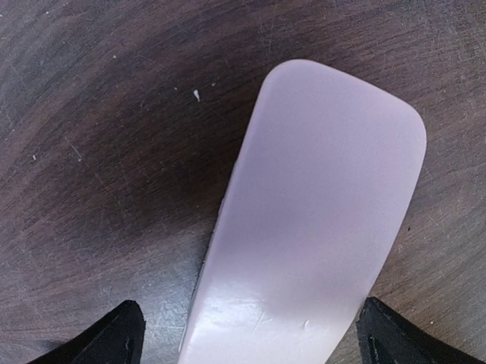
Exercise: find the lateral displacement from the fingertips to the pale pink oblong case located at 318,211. right by 23 millimeters
